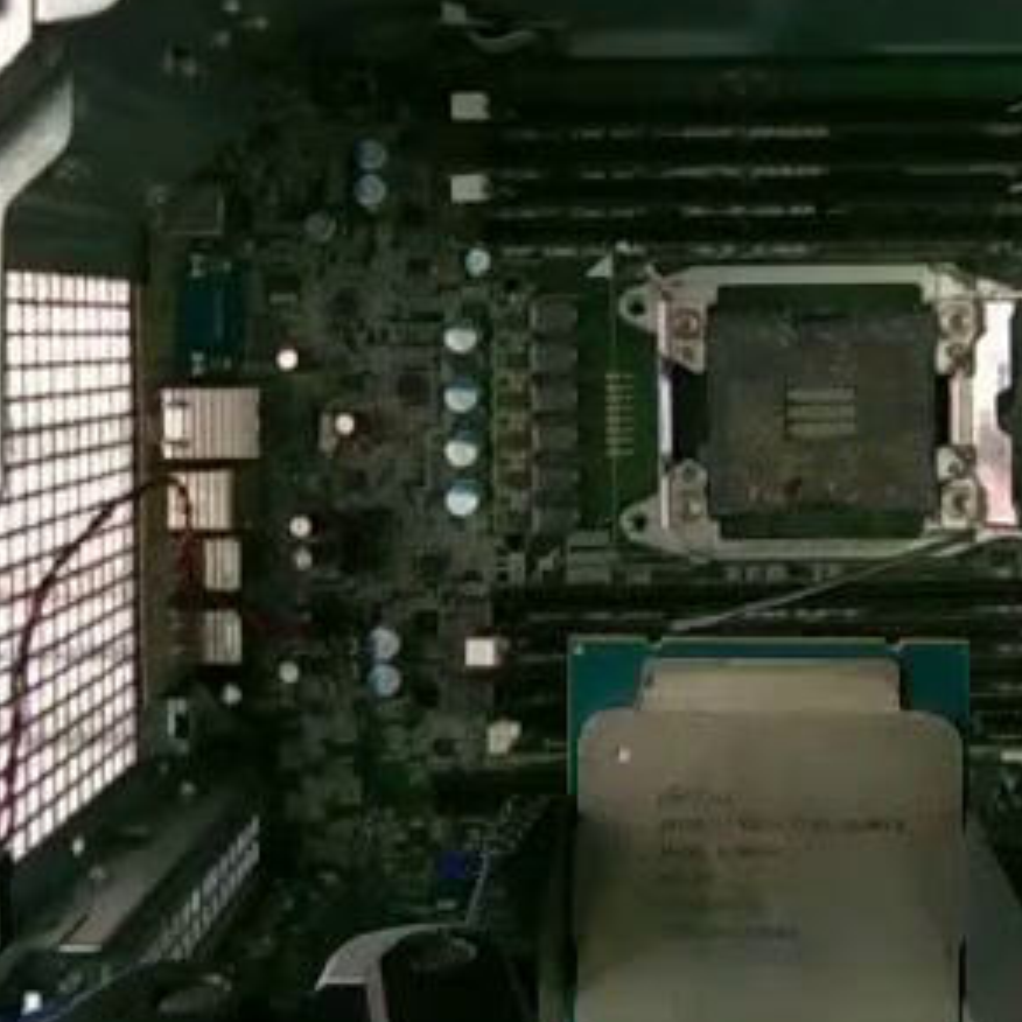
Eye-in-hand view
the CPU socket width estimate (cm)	8.7
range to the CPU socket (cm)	36.0
